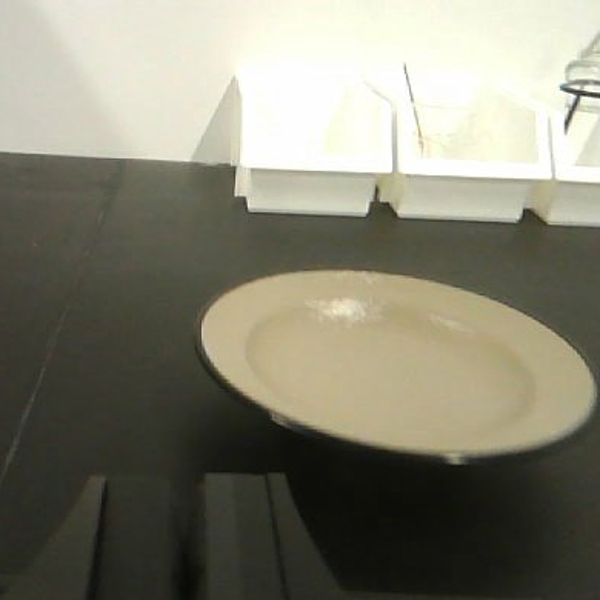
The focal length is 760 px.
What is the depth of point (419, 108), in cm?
94.9
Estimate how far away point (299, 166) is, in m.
0.777
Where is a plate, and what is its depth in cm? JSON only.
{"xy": [388, 362], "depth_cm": 47.5}
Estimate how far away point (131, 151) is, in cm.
101.4
